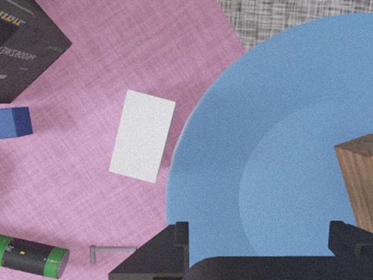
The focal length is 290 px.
Input: Is the spot at pixel [214, 235] nearer the camera than the block at [143, 135], or is it the reverse?
Output: The nearer one is the block at [143, 135].
Input: Is the hex key at [108, 249] nearer the camera than the spot at pixel [155, 145], or is it the reverse?
Output: The nearer one is the spot at pixel [155, 145].
Input: Give me the depth of the battery at [32, 257].
Output: 20.3 centimetres from the camera.
Input: Given 40 centimetres, is the spot at pixel [11, 166] nearer the camera than that?
Output: Yes
Input: How far is the hex key at [108, 249] from the plate at [275, 143]?
Output: Around 14.7 centimetres, point to point.
Input: distance from camera to the plate at [275, 143]?
Output: Approximately 20.4 centimetres.
